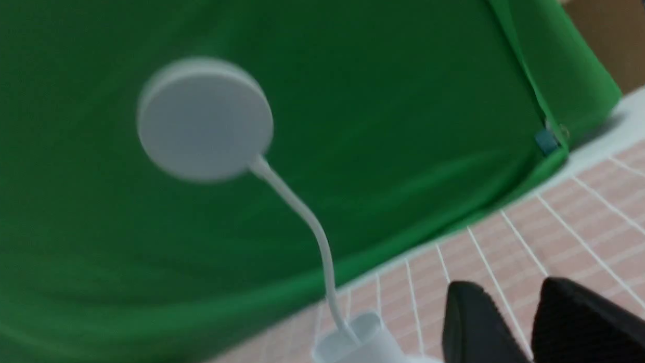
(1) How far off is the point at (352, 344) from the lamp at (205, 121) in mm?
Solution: 231
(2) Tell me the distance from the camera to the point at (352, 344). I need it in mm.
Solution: 408
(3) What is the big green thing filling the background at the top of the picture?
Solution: A green cloth
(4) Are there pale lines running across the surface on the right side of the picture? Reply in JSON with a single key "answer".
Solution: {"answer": "yes"}
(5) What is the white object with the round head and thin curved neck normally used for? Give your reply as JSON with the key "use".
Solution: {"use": "giving light"}
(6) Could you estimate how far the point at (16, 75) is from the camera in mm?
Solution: 542
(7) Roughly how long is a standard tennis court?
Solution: A standard tennis court is about 24 metres (78 feet) long.
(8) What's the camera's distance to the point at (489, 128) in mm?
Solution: 641
